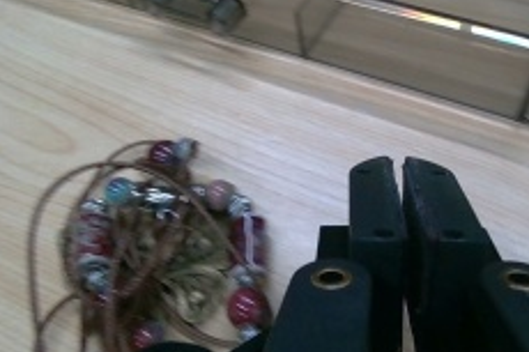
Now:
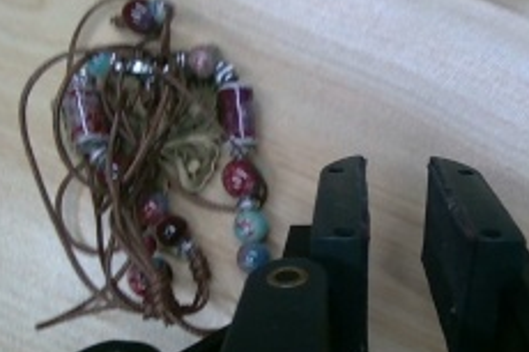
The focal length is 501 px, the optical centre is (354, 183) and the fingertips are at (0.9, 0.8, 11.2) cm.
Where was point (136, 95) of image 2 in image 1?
[147, 226]
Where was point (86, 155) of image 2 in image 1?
[83, 279]
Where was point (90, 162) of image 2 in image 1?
[87, 286]
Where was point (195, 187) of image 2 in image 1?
[195, 318]
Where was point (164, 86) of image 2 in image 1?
[178, 214]
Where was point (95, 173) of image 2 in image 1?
[90, 297]
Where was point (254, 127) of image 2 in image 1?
[263, 257]
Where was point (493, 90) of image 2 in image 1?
[500, 227]
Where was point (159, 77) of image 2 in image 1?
[175, 203]
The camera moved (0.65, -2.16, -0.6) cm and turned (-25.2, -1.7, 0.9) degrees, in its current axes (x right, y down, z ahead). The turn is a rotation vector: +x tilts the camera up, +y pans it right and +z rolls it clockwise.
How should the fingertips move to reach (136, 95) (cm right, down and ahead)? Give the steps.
Same point in image 1: (147, 226)
Lens distortion: small
Without the rotation = (147, 226) rotated by (25.2, 1.7, -0.9) degrees = (151, 2)
Disparity in y = 2 - 95 = -93 px
Pixels from centre = 2 - 183 = -181 px
Depth = (focal length * move down - pixels from centre * move ahead) / disparity = (501 * (-2.16) - (-181) * (-0.6)) / (-93) = (-1082.16 - 108.6) / (-93) = -1190.76 / (-93) = 12.8 cm
Right of the camera = (x - centre x) * depth / focal length = (136 - 354) * 12.8 / 501 = -5.6 cm
Down from the camera = (y - centre y) * depth / focal length = (95 - 183) * 12.8 / 501 = -2.2 cm
Offset = (right, down, depth) - fingertips = (-5.6, -2.2, 12.8) - (0.9, 0.8, 11.2) = (-6.5, -3.0, 1.6) cm
Between the fingers? no
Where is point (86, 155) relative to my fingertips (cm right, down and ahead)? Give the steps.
Same point in image 1: (83, 279)
Lens distortion: small
Without the rotation = (83, 279) rotated by (25.2, 1.7, -0.9) degrees = (99, 59)
Disparity in y = 59 - 155 = -96 px
Pixels from centre = 59 - 183 = -124 px
Depth = (focal length * move down - pixels from centre * move ahead) / disparity = (501 * (-2.16) - (-124) * (-0.6)) / (-96) = (-1082.16 - 74.4) / (-96) = -1156.56 / (-96) = 12.0 cm
Right of the camera = (x - centre x) * depth / focal length = (86 - 354) * 12.0 / 501 = -6.4 cm
Down from the camera = (y - centre y) * depth / focal length = (155 - 183) * 12.0 / 501 = -0.7 cm
Offset = (right, down, depth) - fingertips = (-6.4, -0.7, 12.0) - (0.9, 0.8, 11.2) = (-7.3, -1.5, 0.8) cm
Between the fingers? no
